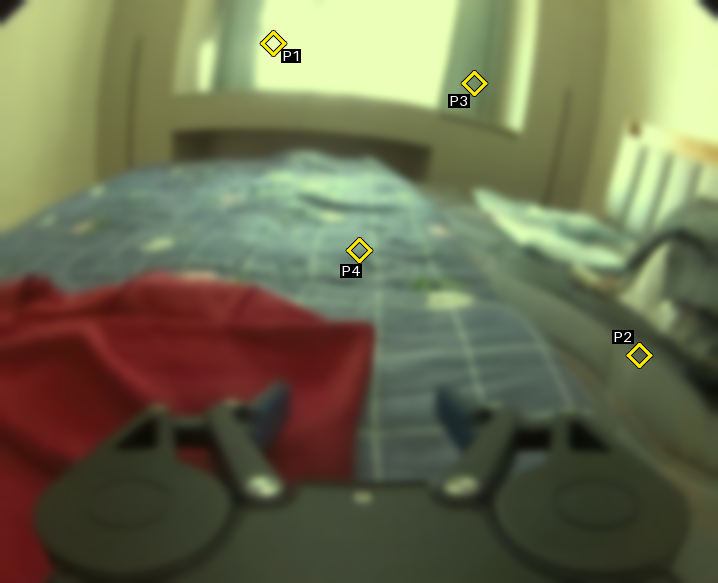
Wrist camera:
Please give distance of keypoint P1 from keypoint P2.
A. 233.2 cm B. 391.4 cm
A
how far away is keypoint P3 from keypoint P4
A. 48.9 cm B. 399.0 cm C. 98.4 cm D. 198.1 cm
D
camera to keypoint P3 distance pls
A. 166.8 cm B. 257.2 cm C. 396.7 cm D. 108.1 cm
A
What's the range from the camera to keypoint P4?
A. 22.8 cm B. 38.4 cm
B
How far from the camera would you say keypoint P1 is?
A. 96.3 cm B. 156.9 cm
B
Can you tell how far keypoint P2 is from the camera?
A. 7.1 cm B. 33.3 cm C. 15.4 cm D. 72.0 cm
B
